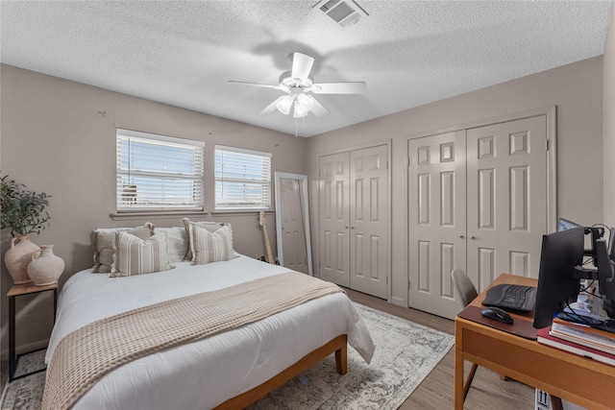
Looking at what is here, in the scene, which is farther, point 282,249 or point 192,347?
point 282,249

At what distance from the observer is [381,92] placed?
275 cm

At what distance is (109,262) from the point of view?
2361 mm

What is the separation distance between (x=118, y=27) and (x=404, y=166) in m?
3.04

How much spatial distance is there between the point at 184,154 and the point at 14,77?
150cm

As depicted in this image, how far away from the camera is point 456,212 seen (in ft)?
9.30

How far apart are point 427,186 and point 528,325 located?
2.13 metres

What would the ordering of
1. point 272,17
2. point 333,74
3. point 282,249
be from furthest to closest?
point 282,249, point 333,74, point 272,17

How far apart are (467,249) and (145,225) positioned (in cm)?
348

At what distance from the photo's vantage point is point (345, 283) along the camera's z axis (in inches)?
159

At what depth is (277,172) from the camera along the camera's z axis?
414 cm

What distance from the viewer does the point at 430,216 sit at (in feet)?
10.0

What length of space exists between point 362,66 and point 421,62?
495mm

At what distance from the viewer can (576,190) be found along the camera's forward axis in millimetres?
2154

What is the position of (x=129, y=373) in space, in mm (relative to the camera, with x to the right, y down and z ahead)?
(-747, 704, 1066)

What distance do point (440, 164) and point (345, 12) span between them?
204cm

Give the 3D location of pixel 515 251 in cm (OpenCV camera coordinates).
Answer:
(202, 45, 247)

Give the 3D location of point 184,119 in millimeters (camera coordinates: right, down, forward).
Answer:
(-1547, -1071, 3189)

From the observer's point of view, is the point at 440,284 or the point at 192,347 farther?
the point at 440,284

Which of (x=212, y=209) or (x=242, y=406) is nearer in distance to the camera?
(x=242, y=406)

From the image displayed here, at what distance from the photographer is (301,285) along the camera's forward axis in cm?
204

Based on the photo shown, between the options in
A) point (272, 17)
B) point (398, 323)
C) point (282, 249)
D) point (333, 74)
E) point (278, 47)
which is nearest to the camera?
point (272, 17)

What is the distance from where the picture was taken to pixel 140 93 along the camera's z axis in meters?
2.77
